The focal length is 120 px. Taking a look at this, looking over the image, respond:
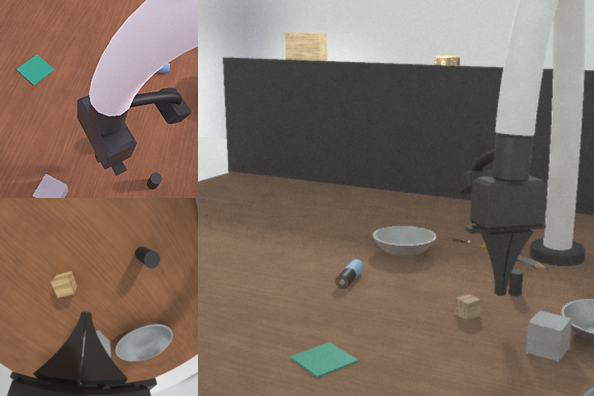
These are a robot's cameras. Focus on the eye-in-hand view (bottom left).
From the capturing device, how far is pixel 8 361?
0.323 m

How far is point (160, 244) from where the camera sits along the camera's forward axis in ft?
0.432

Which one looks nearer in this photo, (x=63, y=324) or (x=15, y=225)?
(x=15, y=225)

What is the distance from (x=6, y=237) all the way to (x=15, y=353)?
33.0 cm

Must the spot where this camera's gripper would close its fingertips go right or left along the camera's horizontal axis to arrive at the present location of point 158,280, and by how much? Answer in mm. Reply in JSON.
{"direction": "right", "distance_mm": 102}

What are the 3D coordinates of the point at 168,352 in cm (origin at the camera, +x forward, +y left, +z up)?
(25.7, -18.5, -14.4)

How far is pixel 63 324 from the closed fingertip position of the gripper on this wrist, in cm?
8.0

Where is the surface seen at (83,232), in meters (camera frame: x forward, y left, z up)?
(0.127, 0.017, 0.077)

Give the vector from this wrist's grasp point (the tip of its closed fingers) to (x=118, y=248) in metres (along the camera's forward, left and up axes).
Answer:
(-0.006, -0.040, 0.080)

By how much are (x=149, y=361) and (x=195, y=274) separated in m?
0.247

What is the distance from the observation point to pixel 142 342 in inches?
8.74

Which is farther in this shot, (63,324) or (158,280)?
(63,324)

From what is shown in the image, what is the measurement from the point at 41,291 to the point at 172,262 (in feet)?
0.646

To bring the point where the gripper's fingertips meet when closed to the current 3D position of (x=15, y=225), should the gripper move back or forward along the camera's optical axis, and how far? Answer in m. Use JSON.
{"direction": "back", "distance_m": 0.029}

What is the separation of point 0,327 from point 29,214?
0.261 meters

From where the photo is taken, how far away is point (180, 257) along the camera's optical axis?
139mm

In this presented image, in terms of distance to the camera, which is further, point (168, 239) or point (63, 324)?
point (63, 324)

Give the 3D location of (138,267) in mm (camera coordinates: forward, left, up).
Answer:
(149, -52, 39)

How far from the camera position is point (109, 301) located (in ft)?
0.578

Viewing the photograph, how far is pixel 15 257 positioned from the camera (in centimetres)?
13.8

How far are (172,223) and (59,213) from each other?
14.5 cm

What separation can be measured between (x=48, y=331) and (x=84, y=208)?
214mm

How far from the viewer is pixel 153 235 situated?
127mm

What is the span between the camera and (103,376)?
6.4 centimetres

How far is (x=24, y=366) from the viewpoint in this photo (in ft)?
1.052
